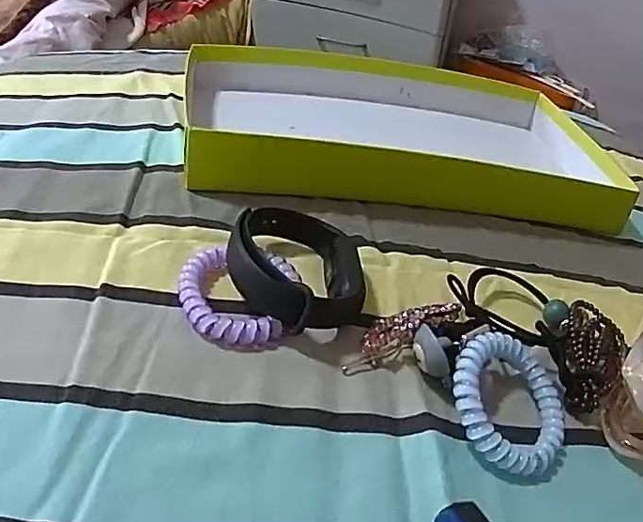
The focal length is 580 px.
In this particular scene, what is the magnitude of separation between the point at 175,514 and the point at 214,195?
0.17 m

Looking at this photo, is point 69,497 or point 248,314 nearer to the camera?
point 69,497

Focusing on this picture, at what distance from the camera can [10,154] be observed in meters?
0.29

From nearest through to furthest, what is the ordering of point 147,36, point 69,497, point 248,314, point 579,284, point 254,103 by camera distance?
point 69,497 → point 248,314 → point 579,284 → point 254,103 → point 147,36

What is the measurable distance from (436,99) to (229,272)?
276mm

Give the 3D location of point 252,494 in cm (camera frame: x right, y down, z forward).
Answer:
(-1.9, 6.9, 16.0)

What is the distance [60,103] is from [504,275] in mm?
297

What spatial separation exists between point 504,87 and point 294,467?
36.8cm

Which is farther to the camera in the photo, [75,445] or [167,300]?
[167,300]

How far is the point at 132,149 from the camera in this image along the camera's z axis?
312 mm

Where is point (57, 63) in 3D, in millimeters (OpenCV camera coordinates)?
(-206, -170, 421)

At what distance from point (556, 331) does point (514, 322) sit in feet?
0.07

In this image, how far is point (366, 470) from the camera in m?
0.17

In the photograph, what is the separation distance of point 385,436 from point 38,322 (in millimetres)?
134

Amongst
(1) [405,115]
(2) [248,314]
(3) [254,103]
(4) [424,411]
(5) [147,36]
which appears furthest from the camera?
(5) [147,36]

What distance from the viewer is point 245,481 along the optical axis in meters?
0.16

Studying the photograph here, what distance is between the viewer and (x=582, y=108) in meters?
1.24

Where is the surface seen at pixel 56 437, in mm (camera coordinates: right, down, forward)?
(-82, 55, 160)

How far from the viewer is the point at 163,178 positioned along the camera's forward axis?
288 mm

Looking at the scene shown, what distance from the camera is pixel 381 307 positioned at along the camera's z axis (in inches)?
9.49

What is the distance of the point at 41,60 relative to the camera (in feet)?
1.40

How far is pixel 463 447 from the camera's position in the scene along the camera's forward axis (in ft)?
0.62

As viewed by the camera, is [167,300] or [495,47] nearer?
[167,300]
